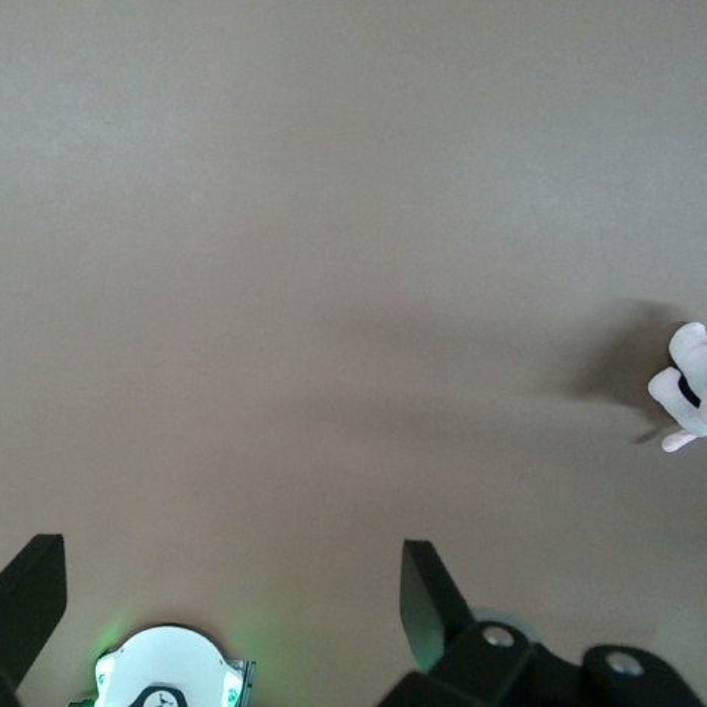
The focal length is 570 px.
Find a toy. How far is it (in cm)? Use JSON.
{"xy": [695, 389], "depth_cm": 56.0}
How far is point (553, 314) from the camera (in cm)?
60.3
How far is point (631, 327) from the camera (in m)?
0.607
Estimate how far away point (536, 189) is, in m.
0.572
